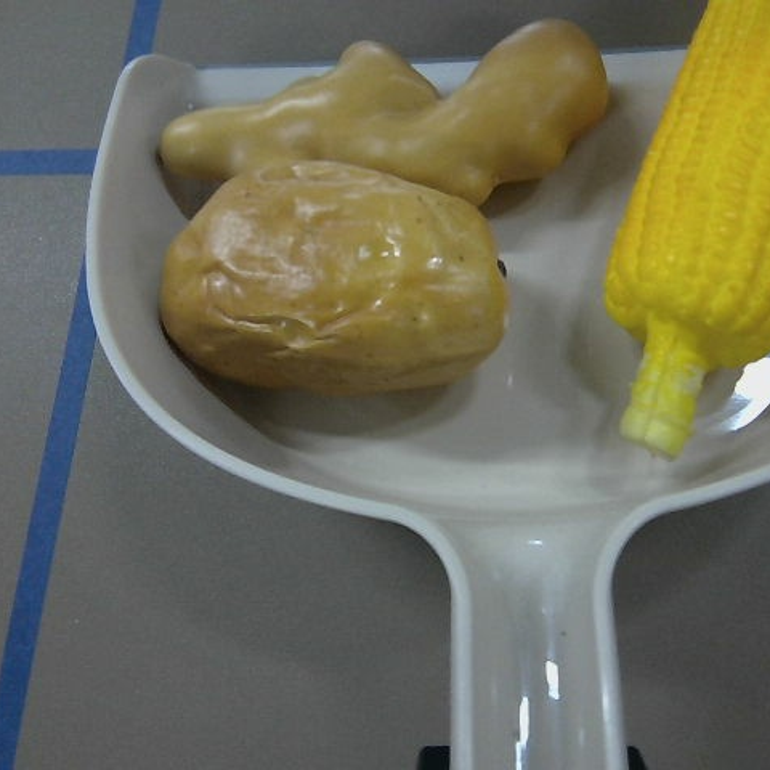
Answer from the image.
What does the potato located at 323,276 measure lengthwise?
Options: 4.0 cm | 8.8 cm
8.8 cm
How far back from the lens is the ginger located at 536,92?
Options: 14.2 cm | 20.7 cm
20.7 cm
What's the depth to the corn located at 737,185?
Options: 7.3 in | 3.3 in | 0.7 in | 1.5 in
7.3 in
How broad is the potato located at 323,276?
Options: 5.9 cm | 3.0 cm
5.9 cm
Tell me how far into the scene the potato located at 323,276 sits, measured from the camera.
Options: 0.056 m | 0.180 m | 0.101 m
0.180 m
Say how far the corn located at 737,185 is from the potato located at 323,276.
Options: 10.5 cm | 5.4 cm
10.5 cm
